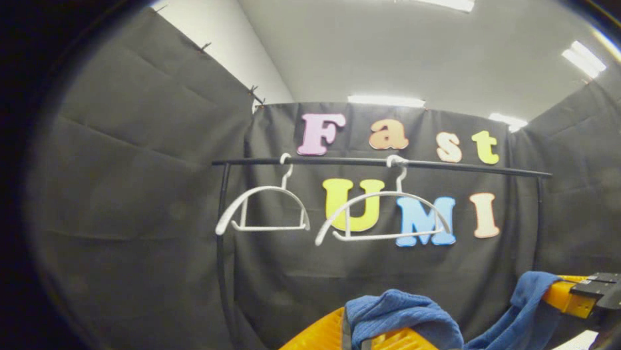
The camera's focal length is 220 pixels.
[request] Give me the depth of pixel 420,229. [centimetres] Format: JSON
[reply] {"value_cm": 93.9}
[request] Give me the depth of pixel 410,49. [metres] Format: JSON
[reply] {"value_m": 1.773}
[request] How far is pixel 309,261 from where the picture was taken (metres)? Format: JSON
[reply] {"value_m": 0.970}
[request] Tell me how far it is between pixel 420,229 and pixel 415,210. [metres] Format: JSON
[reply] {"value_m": 0.114}
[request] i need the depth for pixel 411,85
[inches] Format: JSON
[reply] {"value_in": 90.8}
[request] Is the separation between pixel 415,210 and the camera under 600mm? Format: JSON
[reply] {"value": false}
